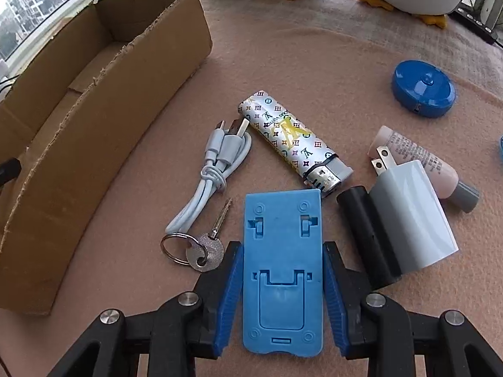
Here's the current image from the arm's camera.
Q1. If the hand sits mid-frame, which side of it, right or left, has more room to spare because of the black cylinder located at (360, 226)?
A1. left

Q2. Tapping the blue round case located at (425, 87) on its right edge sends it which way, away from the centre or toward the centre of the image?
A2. toward the centre

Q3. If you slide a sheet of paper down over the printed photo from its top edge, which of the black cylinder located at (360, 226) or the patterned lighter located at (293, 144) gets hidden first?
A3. the patterned lighter

